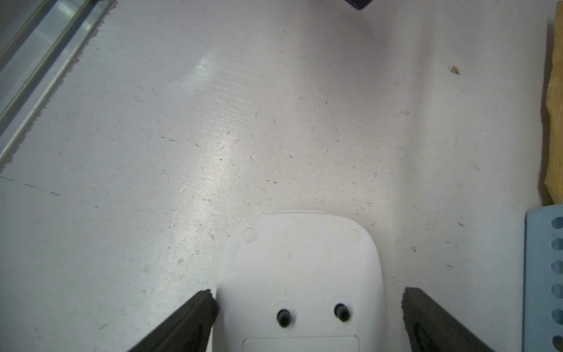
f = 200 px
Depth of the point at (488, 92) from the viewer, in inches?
6.9 in from the camera.
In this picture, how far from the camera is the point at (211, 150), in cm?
About 14.4 cm.
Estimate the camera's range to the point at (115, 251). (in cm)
12.4 cm, roughly.
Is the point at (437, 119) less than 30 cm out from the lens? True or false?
true
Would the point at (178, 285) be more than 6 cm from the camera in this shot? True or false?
true
